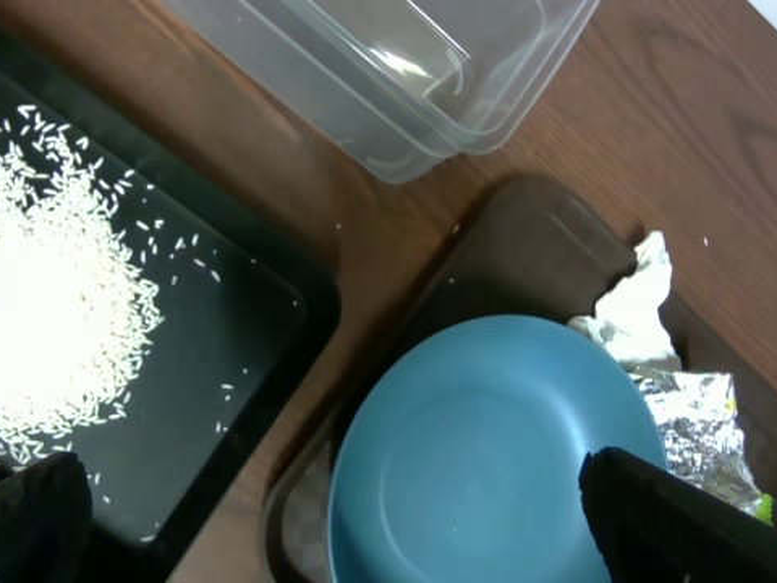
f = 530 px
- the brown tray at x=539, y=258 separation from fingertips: 0.294 m
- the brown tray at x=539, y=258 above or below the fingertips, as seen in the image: above
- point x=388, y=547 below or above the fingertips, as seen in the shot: below
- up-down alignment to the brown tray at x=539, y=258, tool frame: 0.061 m down
